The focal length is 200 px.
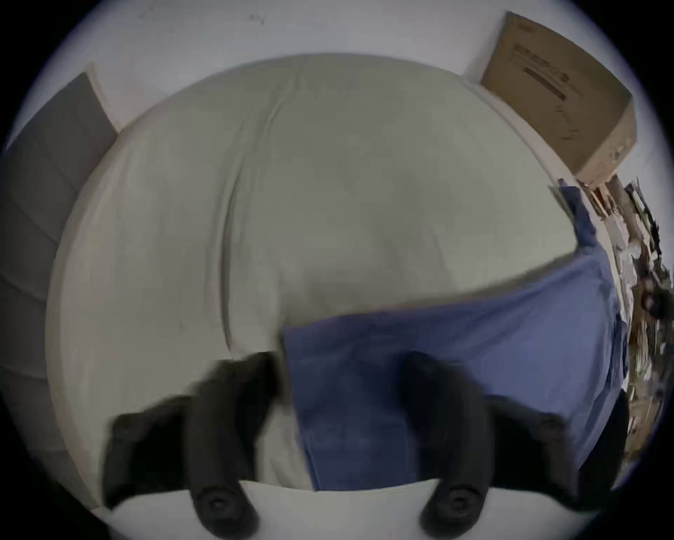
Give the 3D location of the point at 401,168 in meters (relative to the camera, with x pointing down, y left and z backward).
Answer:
(-0.094, -0.059, -0.164)

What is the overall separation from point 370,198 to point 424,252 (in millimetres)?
59

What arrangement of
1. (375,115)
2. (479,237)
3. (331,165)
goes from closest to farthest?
(479,237) → (331,165) → (375,115)

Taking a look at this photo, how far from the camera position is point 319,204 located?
148 mm

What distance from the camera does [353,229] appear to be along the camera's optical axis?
0.140 meters

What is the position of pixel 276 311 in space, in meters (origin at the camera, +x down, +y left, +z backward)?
(0.026, 0.039, -0.121)

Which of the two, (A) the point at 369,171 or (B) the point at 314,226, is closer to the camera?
(B) the point at 314,226

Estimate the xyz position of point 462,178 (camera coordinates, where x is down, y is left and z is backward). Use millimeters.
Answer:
(-95, -127, -164)

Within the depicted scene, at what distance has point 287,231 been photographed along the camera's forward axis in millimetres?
139

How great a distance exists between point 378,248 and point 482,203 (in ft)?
0.408

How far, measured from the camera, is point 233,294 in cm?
12.3

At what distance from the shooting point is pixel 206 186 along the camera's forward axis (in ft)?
0.521

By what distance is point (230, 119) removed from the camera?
0.211 meters

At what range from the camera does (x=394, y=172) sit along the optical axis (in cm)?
16.2

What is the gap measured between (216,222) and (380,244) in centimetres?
13.2

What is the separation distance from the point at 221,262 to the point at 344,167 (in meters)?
0.129

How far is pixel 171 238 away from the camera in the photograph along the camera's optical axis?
0.139 metres

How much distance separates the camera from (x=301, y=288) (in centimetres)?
12.6

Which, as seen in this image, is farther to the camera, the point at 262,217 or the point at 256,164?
the point at 256,164

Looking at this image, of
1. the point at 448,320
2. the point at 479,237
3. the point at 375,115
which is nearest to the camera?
the point at 448,320

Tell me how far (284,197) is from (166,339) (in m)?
0.148

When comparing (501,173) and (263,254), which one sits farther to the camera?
(501,173)

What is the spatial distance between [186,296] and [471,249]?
0.738 ft
